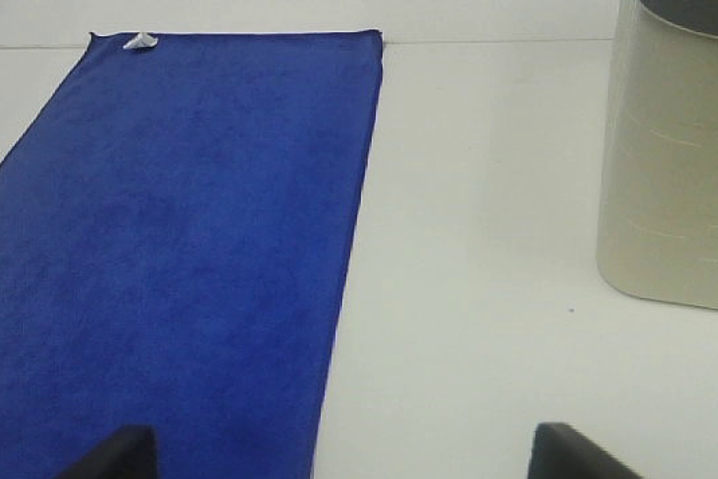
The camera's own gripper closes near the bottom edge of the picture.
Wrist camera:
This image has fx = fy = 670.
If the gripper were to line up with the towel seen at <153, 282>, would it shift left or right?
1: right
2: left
2

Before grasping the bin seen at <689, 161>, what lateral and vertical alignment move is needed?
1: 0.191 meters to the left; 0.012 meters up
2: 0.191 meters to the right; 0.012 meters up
2

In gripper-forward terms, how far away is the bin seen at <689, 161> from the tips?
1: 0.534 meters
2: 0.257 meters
2

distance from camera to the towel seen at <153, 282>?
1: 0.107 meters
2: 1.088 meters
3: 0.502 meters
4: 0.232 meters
3

